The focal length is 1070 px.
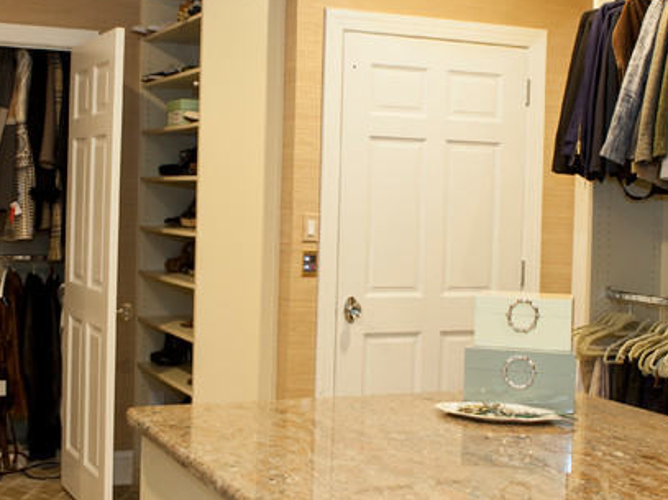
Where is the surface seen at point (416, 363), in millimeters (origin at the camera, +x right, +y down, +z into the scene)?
(334, 462, 4392)

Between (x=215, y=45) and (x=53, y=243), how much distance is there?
5.26 ft

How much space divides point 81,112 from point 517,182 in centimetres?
190

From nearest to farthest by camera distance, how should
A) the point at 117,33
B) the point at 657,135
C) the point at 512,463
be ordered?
1. the point at 512,463
2. the point at 657,135
3. the point at 117,33

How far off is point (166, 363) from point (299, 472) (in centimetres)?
311

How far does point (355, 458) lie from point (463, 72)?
274cm

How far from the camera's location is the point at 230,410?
7.70 ft

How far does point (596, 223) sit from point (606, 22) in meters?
0.77

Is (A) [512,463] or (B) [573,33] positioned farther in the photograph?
(B) [573,33]

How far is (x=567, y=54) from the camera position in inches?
184

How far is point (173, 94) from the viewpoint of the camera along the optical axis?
492 centimetres

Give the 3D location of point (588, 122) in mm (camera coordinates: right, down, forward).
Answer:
(893, -451, 3769)

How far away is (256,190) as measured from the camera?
14.1 ft

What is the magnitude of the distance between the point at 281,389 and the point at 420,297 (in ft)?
2.24

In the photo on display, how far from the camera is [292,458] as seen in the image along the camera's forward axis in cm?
197

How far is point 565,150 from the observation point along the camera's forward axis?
381 cm

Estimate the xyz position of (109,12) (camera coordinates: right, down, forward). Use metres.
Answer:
(-1.06, -1.12, 4.98)

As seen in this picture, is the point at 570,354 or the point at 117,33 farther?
the point at 117,33

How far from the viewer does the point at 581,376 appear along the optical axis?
4.10m

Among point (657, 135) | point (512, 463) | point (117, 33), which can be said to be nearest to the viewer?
point (512, 463)

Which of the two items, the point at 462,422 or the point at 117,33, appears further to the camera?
the point at 117,33

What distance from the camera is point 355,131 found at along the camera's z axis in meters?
4.25

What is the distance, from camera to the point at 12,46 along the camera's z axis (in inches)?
191
